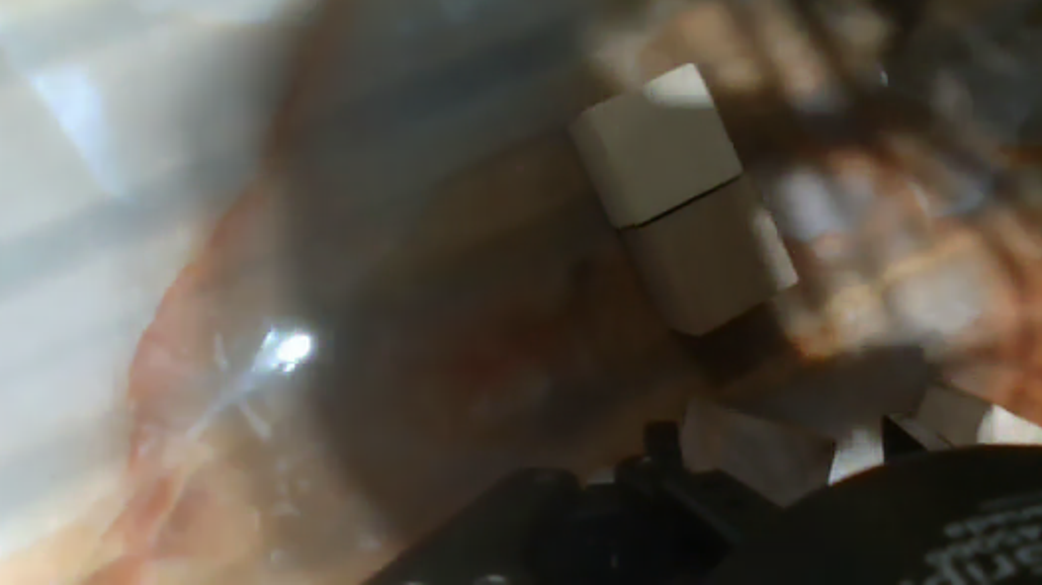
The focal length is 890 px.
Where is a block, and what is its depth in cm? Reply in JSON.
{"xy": [651, 137], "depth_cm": 21.2}
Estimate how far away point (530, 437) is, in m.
0.234
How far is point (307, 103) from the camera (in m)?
0.224
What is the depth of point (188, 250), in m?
0.217
